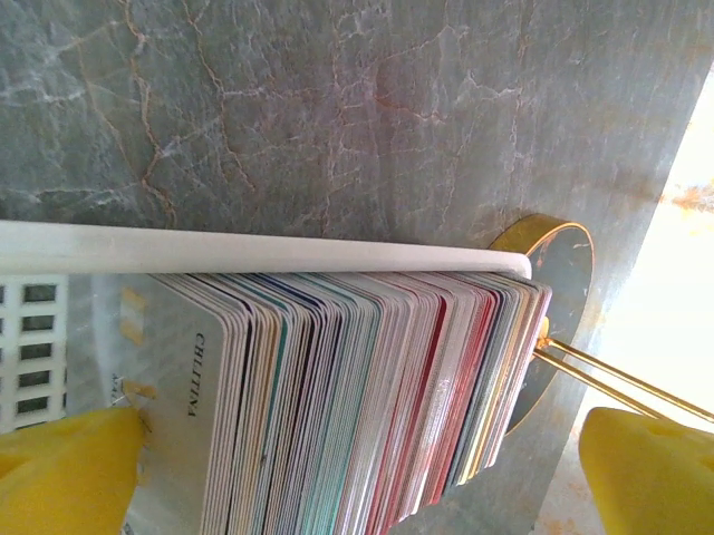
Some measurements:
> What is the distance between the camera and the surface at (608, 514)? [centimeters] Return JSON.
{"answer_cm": 8.3}
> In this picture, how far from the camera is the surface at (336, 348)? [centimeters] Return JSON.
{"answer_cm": 9.5}
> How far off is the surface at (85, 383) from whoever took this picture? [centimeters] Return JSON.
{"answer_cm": 10.5}
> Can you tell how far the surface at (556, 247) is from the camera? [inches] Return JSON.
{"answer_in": 9.8}
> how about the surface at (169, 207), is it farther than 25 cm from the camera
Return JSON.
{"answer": false}
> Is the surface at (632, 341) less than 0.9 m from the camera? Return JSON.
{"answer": true}
